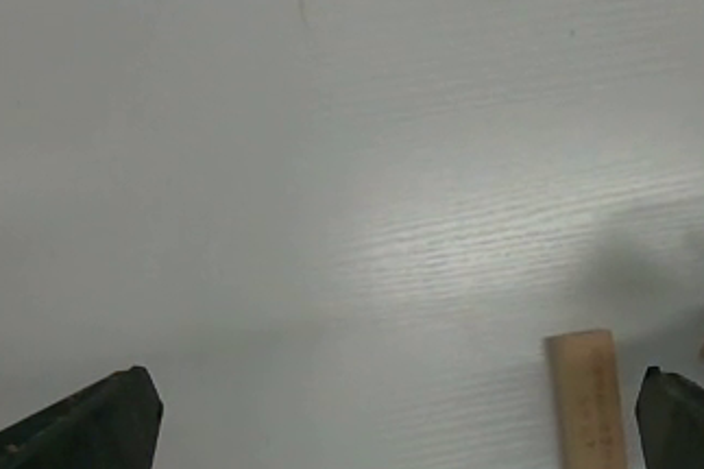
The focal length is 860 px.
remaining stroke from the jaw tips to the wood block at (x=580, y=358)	0.139 m
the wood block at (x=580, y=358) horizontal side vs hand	Right
